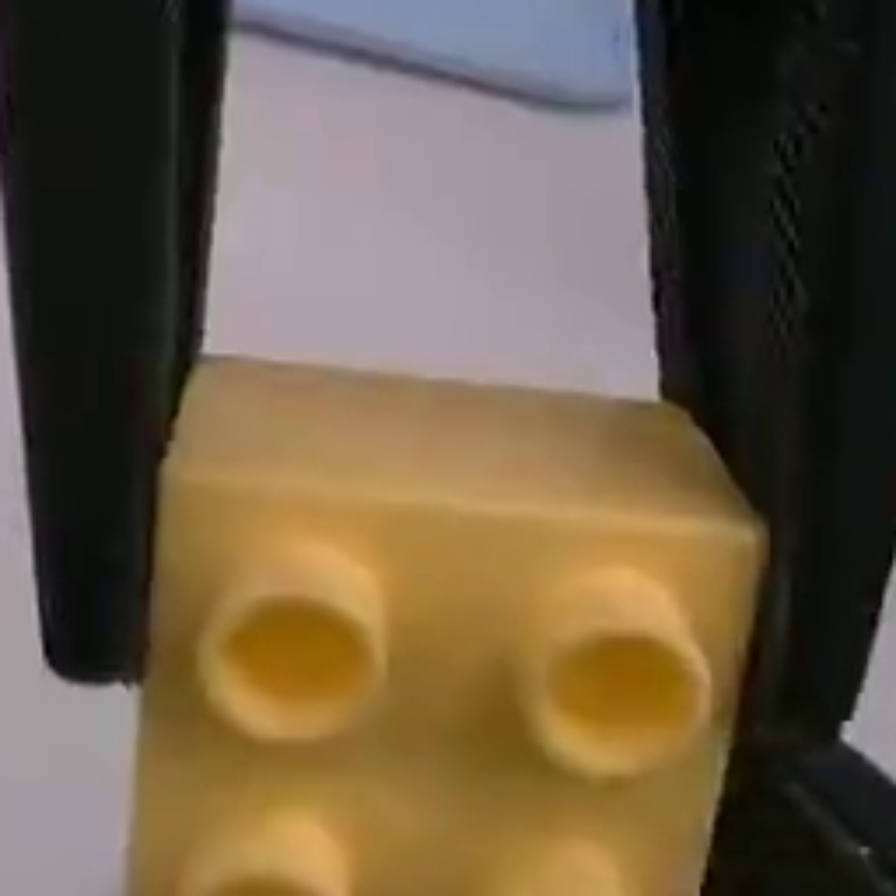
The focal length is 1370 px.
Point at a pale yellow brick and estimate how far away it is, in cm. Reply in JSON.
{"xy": [449, 775], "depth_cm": 7.2}
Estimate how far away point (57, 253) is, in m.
0.07
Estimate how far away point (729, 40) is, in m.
0.10
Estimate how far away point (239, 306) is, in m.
0.44
